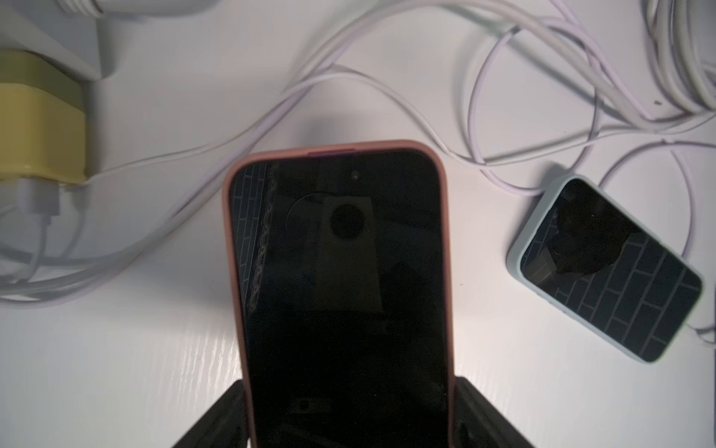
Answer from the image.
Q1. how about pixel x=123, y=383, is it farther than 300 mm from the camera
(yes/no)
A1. No

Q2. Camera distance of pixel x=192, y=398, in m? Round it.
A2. 0.14

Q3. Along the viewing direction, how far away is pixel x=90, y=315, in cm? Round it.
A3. 13

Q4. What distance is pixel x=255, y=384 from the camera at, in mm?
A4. 84

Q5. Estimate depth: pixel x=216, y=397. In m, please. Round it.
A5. 0.14

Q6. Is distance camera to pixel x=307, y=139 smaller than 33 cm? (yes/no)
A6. Yes

